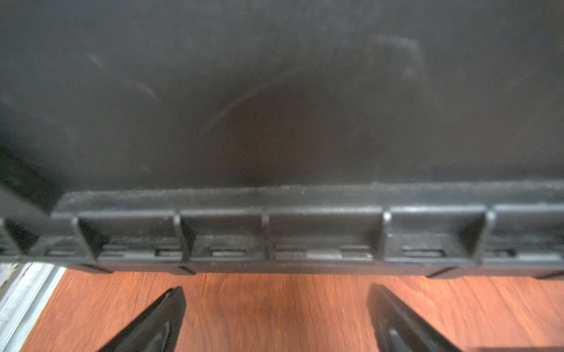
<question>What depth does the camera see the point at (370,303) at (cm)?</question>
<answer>9.5 centimeters.</answer>
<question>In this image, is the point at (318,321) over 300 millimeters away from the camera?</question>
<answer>No.</answer>
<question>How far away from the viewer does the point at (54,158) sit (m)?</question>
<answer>0.056 meters.</answer>
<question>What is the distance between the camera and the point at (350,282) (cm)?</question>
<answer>14.2 centimeters.</answer>
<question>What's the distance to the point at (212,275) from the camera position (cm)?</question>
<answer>15.1 centimeters.</answer>
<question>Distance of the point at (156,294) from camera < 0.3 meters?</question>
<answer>Yes.</answer>
